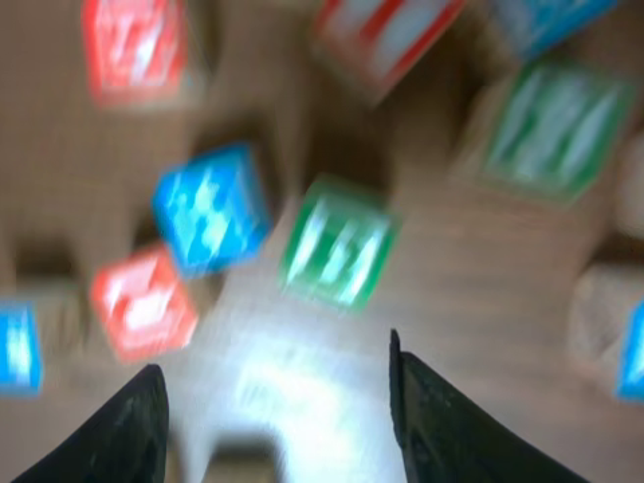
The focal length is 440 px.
With respect to the cube at (212, 220), the green block at (564, 112) is positioned to the right in the frame.
The vertical direction in the picture that takes the cube at (212, 220) to the green block at (564, 112) is up.
